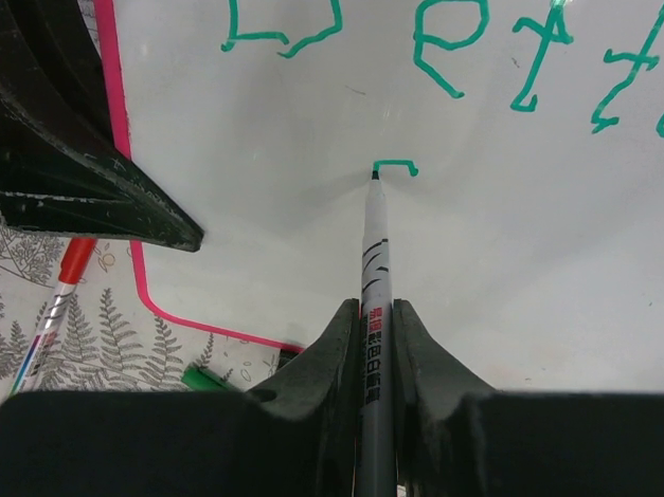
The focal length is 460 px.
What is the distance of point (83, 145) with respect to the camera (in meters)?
0.185

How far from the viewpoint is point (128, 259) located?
12.33 inches

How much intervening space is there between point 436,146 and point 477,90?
0.086 ft

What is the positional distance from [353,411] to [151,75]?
13.8 cm

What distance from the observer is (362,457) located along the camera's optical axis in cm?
9.5

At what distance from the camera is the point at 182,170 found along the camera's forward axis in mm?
202

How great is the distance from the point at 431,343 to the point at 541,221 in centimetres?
11.7

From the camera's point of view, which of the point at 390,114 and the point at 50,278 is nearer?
the point at 390,114

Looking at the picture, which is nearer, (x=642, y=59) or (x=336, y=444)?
(x=336, y=444)

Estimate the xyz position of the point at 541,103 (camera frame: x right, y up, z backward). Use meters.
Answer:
(0.073, 0.051, -0.153)

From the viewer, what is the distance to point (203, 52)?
0.161 metres

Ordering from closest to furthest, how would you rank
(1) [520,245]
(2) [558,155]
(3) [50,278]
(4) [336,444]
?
(4) [336,444] < (2) [558,155] < (1) [520,245] < (3) [50,278]

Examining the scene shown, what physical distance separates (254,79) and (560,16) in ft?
0.335

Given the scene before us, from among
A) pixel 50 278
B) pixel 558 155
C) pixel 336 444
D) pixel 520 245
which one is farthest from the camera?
pixel 50 278

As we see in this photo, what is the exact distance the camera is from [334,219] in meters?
0.210

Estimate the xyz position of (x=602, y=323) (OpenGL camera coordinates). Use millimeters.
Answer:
(149, -41, -237)

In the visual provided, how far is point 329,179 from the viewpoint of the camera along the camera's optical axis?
193 millimetres

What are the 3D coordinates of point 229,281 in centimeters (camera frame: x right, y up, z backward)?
(-5.6, -1.8, -25.9)

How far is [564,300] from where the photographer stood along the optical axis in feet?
0.746

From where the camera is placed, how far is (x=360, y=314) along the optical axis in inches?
5.12

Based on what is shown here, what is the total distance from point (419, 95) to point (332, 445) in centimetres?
12.9

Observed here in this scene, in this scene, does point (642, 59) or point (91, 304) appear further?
point (91, 304)

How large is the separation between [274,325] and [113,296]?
0.366 feet
